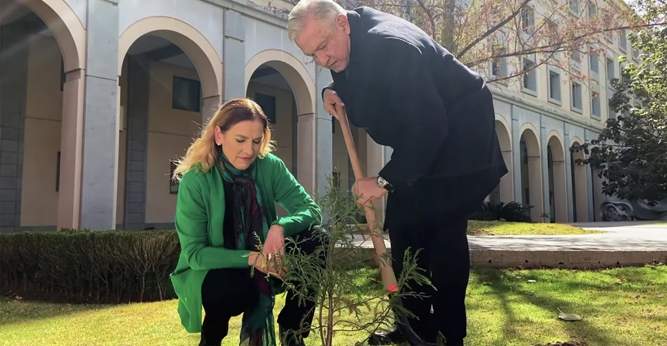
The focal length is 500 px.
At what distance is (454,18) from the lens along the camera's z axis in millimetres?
8703

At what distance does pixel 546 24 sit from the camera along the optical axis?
30.6ft

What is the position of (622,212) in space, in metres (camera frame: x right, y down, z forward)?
(13.88, 1.92, 24.03)

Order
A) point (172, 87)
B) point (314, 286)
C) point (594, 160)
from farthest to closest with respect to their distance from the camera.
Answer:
point (594, 160), point (172, 87), point (314, 286)

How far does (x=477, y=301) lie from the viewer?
13.7 ft

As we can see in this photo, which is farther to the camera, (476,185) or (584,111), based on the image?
(584,111)

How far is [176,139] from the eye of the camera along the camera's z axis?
1452cm

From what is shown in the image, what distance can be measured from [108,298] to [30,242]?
1475 millimetres

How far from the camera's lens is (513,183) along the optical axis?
19.6m

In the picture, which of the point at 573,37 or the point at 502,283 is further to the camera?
the point at 573,37

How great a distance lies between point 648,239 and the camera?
8.25 meters

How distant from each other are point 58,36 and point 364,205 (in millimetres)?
7826

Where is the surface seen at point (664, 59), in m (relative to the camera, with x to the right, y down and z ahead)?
(6.96, -2.38, 10.50)

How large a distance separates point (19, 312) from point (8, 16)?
7.95 meters

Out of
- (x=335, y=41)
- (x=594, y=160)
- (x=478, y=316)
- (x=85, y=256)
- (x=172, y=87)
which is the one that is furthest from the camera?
(x=594, y=160)

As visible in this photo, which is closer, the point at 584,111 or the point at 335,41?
the point at 335,41

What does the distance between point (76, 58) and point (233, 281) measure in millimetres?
7251

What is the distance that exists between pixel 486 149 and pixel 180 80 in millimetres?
13491

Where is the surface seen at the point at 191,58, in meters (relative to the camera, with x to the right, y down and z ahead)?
(-2.93, -2.36, 10.31)

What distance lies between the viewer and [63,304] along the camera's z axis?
17.8 ft

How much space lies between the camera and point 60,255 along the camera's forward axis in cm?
587

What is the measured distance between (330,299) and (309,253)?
0.46 metres

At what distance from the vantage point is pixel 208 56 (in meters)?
10.1
